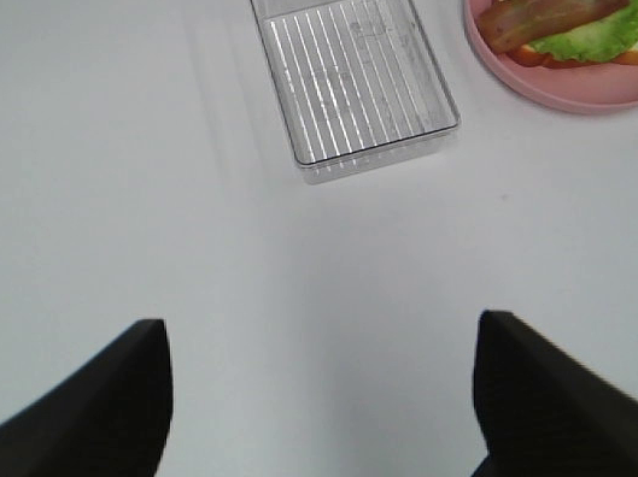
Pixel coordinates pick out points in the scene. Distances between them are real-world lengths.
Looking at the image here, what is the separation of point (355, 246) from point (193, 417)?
0.574ft

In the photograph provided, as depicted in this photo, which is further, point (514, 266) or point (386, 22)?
point (386, 22)

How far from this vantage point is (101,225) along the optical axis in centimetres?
48.9

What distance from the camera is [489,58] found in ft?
1.63

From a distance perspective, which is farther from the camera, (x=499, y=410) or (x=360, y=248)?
(x=360, y=248)

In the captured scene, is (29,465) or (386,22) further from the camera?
(386,22)

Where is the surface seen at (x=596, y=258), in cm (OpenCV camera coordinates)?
(21.5, 1.5, 46.7)

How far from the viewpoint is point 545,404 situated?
0.299ft

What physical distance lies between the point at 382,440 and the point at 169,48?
14.95 inches

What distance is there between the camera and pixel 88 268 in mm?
478

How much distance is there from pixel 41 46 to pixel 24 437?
1.808 feet

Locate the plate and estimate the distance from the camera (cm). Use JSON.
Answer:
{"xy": [586, 100], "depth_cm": 50.0}

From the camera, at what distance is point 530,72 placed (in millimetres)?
511

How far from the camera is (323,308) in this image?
1.517 ft

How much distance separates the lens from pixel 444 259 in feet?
1.55

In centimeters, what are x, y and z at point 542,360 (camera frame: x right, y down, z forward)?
(3.6, 1.9, 9.7)

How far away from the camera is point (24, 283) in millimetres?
476

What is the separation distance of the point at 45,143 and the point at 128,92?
83 millimetres
